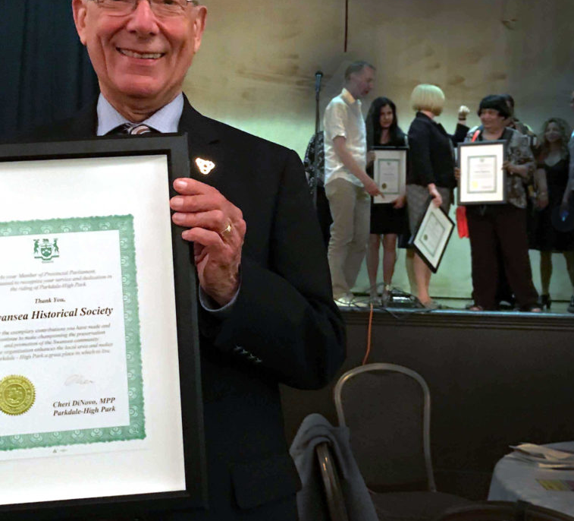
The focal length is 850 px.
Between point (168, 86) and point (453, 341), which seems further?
point (453, 341)

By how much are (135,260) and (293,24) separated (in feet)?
22.4

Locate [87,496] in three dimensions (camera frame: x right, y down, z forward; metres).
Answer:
(-0.20, 0.23, 0.84)

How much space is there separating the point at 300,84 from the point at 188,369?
6696 mm

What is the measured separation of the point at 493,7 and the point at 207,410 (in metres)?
6.76

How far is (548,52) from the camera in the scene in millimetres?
7025

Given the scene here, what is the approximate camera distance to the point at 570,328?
465 cm

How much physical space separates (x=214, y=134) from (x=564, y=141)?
5.89 metres

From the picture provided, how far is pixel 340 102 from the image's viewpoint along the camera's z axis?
17.9ft

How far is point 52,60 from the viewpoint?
262 inches

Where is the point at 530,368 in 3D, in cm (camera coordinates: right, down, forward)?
(132, 59, 465)

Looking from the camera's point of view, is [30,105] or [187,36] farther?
[30,105]

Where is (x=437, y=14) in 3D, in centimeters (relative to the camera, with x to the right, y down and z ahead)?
(127, -207, 715)

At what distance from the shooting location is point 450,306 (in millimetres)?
6425

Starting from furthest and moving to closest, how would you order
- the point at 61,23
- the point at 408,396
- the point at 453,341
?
the point at 61,23, the point at 453,341, the point at 408,396

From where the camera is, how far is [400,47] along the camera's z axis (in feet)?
23.6

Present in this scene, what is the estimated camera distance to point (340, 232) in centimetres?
587

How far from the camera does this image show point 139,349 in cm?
86

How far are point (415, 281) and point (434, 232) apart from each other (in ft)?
3.90

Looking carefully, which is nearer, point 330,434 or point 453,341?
point 330,434

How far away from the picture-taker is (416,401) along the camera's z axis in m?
3.54

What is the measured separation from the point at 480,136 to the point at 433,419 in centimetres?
200

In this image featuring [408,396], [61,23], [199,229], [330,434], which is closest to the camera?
[199,229]
